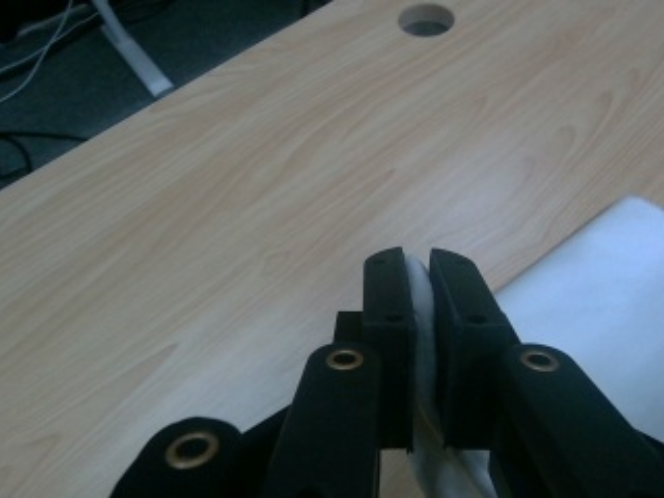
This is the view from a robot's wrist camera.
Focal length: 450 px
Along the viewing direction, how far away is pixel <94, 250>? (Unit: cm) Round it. 31 centimetres
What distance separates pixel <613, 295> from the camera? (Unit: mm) 235 millimetres
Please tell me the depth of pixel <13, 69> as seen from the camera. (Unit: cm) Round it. 168 centimetres
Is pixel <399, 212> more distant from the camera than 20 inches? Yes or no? No
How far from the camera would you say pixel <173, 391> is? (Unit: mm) 253 millimetres
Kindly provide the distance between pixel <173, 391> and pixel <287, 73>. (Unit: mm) 259 millimetres
